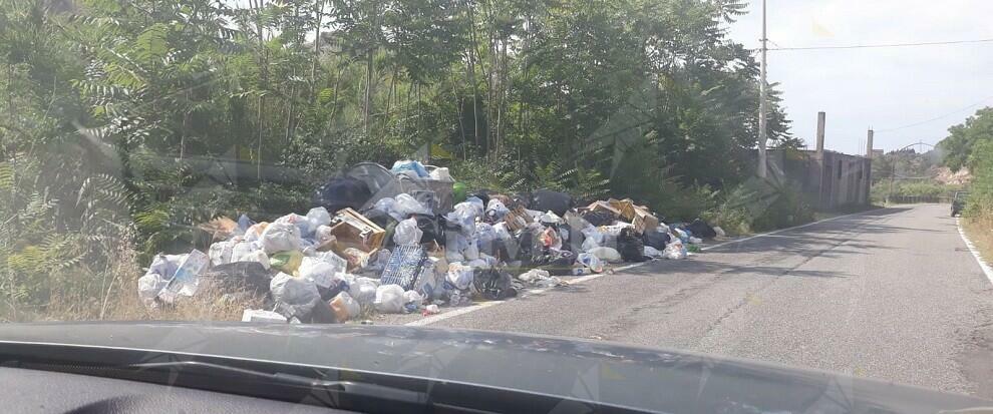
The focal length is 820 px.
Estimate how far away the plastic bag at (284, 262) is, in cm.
939.1
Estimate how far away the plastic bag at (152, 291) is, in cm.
811.7
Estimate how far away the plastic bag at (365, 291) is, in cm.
900.8
